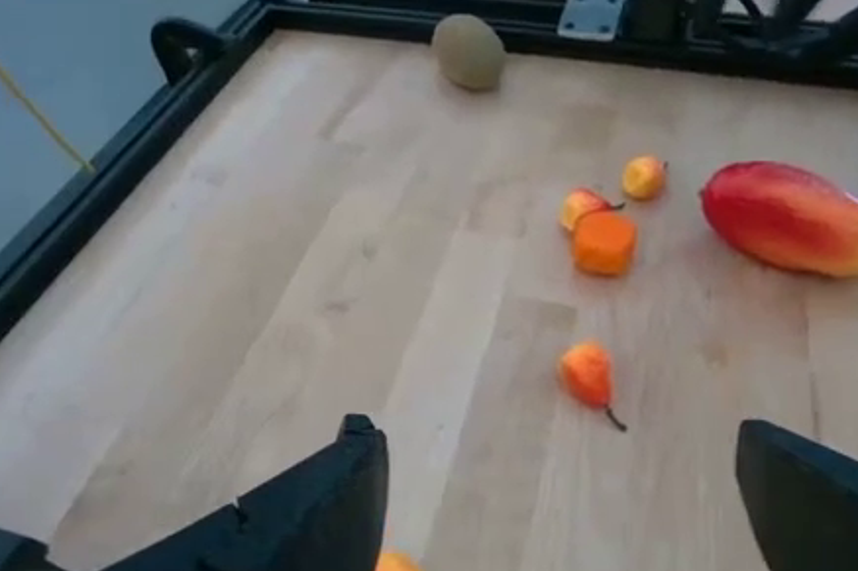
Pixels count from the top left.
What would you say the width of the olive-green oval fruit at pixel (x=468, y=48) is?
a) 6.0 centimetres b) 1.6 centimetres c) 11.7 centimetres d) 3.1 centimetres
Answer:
a
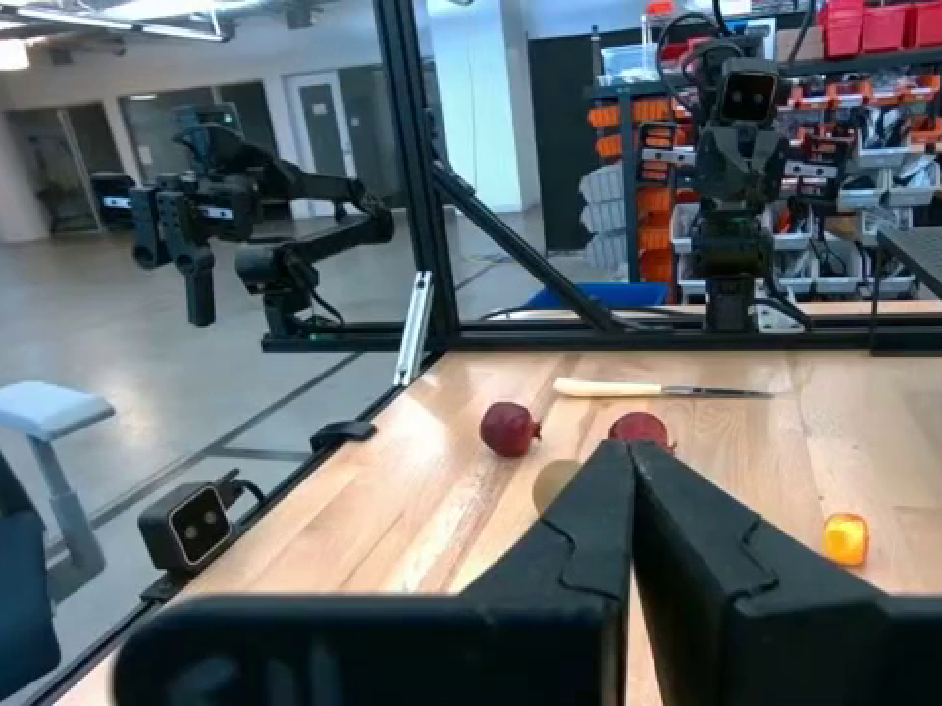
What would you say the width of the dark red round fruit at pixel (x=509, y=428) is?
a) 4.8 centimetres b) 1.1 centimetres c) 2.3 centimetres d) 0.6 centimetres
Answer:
a
